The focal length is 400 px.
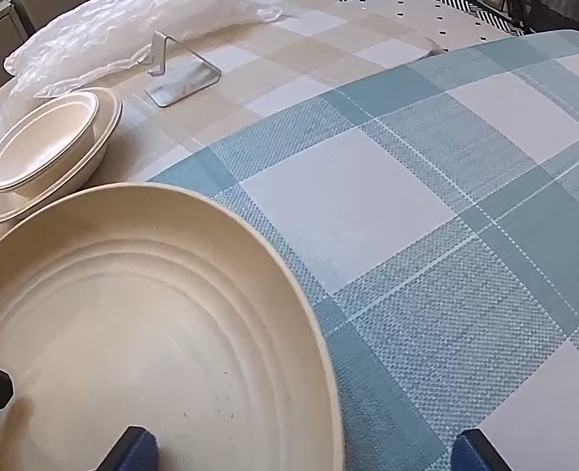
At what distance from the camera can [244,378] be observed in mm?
129

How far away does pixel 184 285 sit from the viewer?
15.6 centimetres

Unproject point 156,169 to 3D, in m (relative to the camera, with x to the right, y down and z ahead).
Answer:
(-0.126, -0.067, 0.365)

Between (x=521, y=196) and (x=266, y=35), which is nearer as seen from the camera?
(x=521, y=196)

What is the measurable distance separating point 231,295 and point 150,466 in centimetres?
6.7

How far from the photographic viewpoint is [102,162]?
39.0cm

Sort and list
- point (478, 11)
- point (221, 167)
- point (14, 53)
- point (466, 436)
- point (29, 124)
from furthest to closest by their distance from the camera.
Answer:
point (478, 11) > point (14, 53) > point (29, 124) > point (221, 167) > point (466, 436)

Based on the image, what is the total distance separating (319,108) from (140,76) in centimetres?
36.1

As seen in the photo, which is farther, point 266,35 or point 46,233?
point 266,35

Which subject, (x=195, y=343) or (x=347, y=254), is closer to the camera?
(x=195, y=343)

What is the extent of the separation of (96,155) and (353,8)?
0.462 meters

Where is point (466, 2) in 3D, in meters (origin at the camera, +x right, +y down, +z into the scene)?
(0.768, -1.127, 1.485)

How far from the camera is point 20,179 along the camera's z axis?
1.006ft

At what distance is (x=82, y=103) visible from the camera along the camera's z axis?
0.377 meters

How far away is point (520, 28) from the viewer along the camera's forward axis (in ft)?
4.438

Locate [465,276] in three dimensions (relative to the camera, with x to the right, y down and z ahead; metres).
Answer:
(0.078, 0.015, 0.165)

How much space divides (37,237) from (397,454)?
18.8cm

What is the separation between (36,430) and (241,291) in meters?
0.116

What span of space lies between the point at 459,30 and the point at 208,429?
1.601 m

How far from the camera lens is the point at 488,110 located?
0.236 metres

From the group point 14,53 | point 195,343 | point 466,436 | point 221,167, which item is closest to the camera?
point 466,436

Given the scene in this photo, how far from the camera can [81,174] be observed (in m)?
0.336

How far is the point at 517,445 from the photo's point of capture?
119mm
